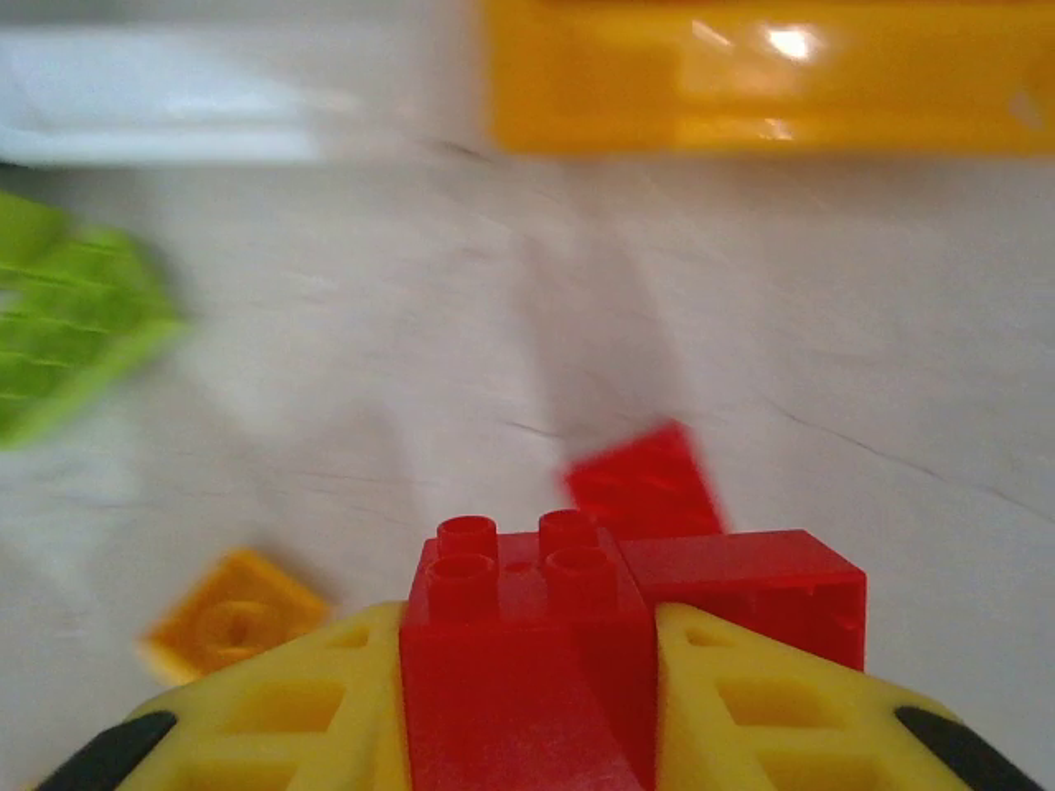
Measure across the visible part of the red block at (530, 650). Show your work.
Physical size ~ 3.0 cm
Opposite edges: (401, 650), (655, 650)
Size in pixels = 655 - 401 = 254 px
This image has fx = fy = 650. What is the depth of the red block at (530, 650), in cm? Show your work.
Distance = focal length * physical size / size in pixels = 650 * 3.0 / 254 = 7.7 cm
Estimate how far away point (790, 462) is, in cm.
16.1
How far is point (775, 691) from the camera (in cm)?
7.0
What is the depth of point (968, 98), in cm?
12.1
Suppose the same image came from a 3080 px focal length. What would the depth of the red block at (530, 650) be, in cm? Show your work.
Distance = focal length * physical size / size in pixels = 3080 * 3.0 / 254 = 36.4 cm
